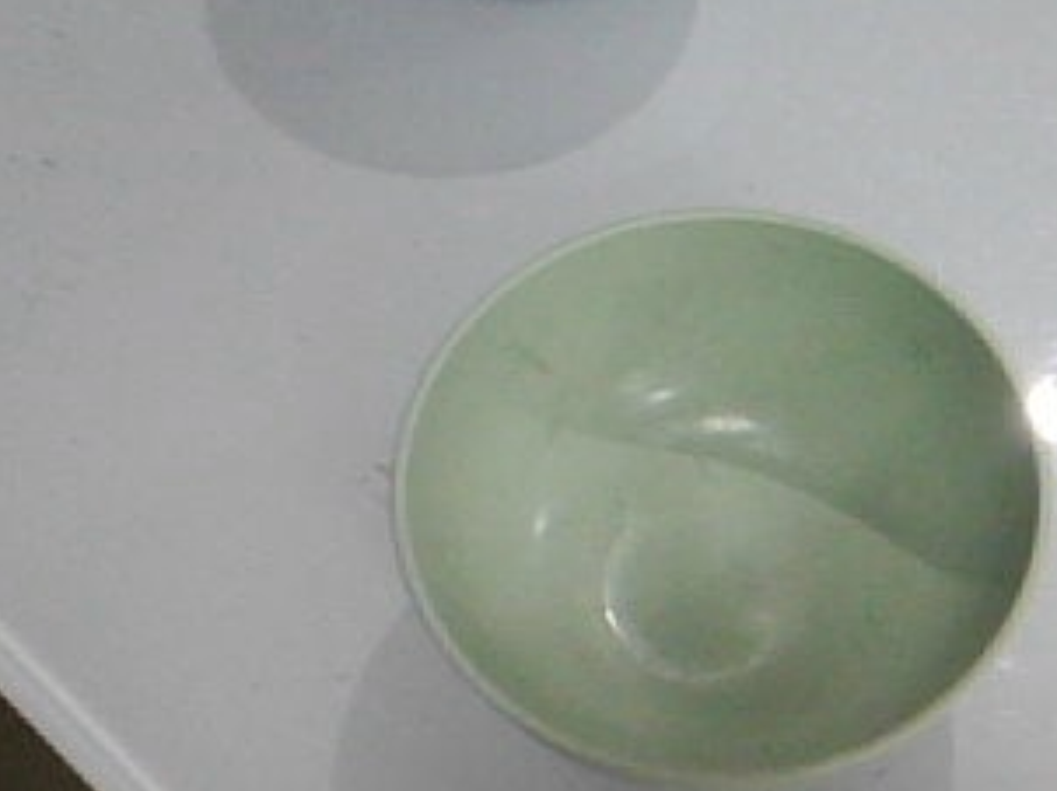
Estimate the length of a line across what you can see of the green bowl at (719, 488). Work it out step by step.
Physical size ≈ 12.5 cm
Edge pixels: (508, 709), (928, 289)
Apparent size = √((928 - 508)² + (709 - 289)²) = 594 px
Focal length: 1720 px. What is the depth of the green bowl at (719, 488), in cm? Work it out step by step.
Depth = focal length × physical size / apparent size = 1720 × 12.5 / 594 = 36.2 cm
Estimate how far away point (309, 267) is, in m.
0.438
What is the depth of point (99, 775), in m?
0.380
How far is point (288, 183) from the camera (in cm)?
45.0
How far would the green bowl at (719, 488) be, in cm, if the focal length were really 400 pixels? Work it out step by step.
Depth = focal length × physical size / apparent size = 400 × 12.5 / 594 = 8.4 cm
